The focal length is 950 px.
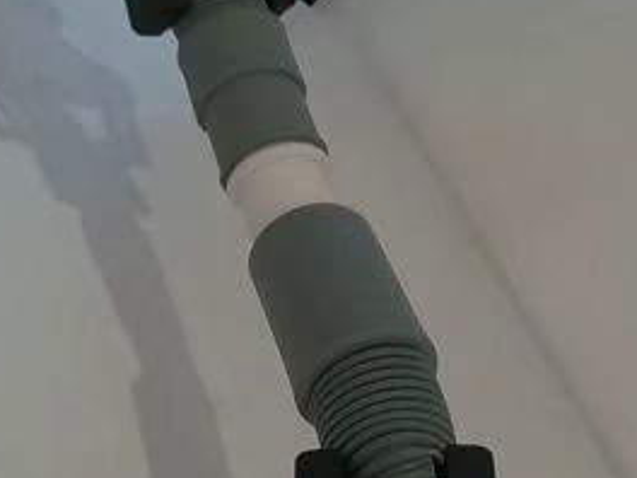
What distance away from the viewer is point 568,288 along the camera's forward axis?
72.1cm

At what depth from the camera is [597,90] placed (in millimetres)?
757

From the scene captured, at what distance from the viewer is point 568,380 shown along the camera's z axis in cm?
69.5

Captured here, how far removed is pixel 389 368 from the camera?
177mm

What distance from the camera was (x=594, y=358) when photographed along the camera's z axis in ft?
2.253

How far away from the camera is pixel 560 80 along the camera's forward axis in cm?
78.5
